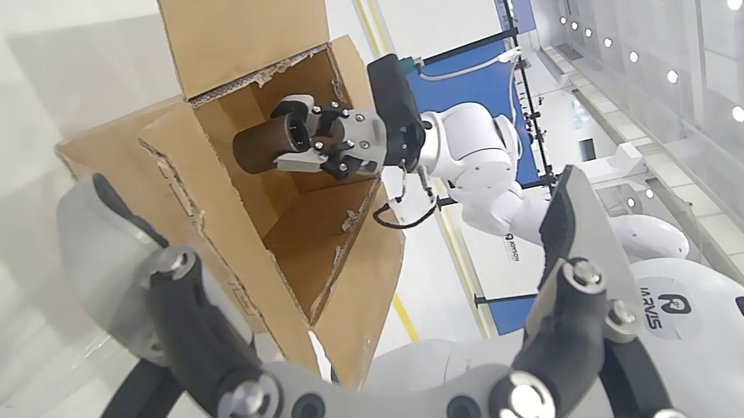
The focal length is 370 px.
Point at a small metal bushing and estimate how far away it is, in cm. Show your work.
Position in the image: (256, 146)
Edge pixels: (235, 158), (307, 130)
Apparent span = √((307 − 235)² + (158 − 130)²) = 77 px
True span ≈ 8.6 cm
Distance from the camera = focal length × true span / apparent span = 370 × 8.6 / 77 = 41.3 cm
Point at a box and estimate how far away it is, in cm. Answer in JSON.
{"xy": [293, 249], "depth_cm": 47.1}
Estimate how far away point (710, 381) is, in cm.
33.9
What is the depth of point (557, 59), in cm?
741.8
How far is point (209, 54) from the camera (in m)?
0.278
